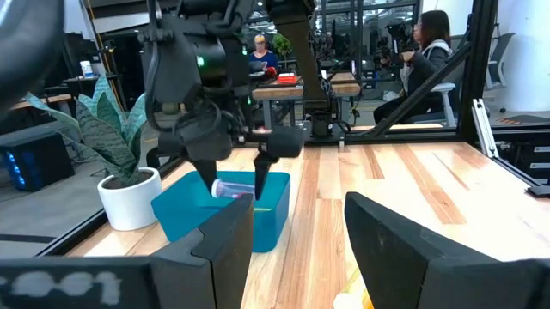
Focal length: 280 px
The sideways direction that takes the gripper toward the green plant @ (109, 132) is left.
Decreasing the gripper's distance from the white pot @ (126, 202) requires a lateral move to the left.
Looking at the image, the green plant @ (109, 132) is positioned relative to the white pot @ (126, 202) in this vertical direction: up.
